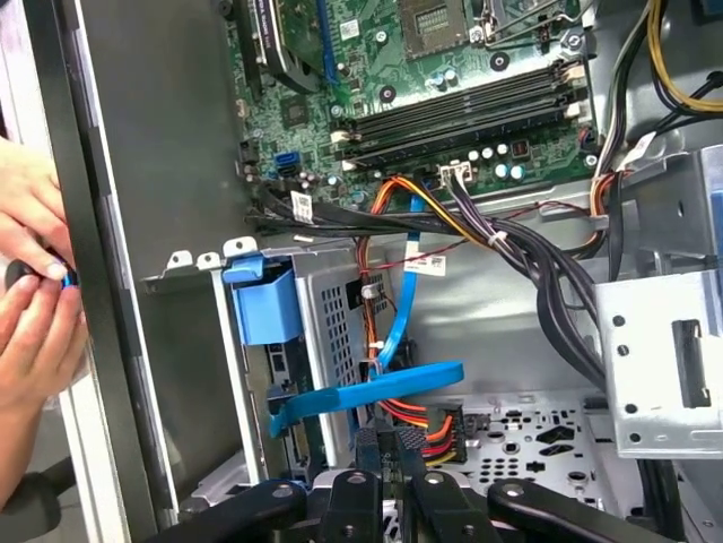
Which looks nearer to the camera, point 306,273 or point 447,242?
point 306,273

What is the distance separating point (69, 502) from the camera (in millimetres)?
634

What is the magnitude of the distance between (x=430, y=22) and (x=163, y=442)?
29.6cm

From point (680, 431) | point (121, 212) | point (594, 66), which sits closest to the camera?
point (680, 431)

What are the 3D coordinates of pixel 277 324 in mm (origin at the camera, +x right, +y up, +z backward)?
(-35, -21, -195)

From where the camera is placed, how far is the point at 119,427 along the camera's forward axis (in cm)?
21.1

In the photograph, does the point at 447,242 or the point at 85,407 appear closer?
the point at 447,242

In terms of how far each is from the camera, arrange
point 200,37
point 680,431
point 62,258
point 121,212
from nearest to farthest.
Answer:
point 680,431 → point 121,212 → point 200,37 → point 62,258

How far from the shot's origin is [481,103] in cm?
28.2

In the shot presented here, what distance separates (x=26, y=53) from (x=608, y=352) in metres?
0.575

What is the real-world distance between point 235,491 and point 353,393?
11.4cm

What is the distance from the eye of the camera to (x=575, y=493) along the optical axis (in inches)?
8.00

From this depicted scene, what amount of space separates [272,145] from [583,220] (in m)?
0.225

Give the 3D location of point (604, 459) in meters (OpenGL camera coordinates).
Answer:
(0.119, -0.089, -0.215)

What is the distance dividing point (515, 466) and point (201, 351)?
18.9 centimetres

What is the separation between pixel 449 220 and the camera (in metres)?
0.250

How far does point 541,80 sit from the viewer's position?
0.269 metres

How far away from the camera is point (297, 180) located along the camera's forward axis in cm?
33.2

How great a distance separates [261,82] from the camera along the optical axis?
0.340m

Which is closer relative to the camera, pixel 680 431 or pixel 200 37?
pixel 680 431

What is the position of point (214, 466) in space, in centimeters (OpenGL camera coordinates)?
(-8.3, -10.9, -25.6)

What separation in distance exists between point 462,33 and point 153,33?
0.190 meters

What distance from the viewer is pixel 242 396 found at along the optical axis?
0.684 ft
